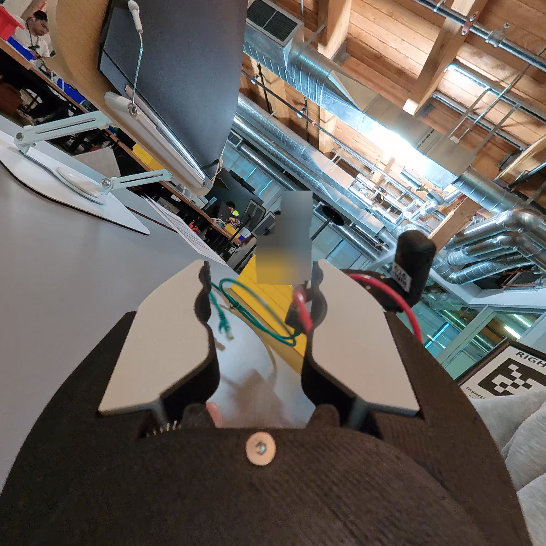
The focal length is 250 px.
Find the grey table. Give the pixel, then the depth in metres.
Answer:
(46, 286), 0.171 metres

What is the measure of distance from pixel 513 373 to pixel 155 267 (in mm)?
1105

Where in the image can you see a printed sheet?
(185,230)

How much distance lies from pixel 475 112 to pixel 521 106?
472 mm

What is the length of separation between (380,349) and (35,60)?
4.707m

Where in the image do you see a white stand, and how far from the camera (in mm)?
[68, 128], 306 mm

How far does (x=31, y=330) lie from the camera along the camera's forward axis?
0.444 ft

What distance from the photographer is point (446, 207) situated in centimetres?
372.2

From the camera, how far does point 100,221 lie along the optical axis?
346 millimetres

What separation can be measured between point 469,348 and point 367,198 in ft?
10.002

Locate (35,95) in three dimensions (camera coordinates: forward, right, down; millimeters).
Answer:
(3423, -3290, -2448)

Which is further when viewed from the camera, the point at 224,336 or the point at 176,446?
the point at 224,336

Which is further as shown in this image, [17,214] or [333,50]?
[333,50]

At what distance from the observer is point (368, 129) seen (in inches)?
110.50

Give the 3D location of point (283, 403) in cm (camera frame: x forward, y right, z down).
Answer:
(30.1, 1.2, 15.9)

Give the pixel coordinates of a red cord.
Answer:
(400, 301)

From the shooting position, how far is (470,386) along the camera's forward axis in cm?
85.7

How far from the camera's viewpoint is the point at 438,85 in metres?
2.828

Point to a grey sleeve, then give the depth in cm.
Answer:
(533,431), 30.3 cm

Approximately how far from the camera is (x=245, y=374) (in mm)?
292

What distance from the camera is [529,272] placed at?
3325 millimetres
